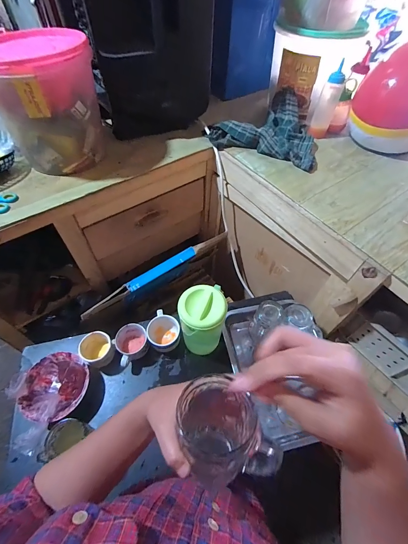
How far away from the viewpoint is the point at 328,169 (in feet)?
2.428

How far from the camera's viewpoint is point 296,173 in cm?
71.2

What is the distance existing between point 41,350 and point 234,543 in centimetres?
71.0

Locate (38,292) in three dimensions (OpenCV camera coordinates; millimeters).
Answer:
(-523, 63, 836)

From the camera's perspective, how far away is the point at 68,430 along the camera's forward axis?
0.556 metres

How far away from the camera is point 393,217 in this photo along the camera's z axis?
63.1 centimetres

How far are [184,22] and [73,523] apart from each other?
0.903m

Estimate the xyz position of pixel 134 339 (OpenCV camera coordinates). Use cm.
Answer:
(-19.6, 18.8, 74.3)

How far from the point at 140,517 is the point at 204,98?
0.928 metres

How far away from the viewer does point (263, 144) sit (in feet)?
2.474

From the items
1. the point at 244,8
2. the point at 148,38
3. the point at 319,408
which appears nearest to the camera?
the point at 319,408

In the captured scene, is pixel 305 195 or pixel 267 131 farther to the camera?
pixel 267 131

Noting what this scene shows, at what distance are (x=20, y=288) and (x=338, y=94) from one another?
1115mm

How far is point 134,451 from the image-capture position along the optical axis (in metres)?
0.336

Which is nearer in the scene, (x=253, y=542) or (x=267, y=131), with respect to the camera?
(x=253, y=542)

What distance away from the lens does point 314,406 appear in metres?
0.198

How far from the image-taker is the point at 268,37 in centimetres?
97.6

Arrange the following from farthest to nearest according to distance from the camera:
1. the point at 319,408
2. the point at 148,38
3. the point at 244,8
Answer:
1. the point at 244,8
2. the point at 148,38
3. the point at 319,408

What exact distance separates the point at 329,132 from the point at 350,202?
0.337m

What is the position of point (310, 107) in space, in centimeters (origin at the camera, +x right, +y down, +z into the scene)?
(33.4, -51.6, 82.9)

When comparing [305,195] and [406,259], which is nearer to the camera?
[406,259]

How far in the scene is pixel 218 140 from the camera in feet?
2.575

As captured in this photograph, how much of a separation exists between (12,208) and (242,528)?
29.01 inches
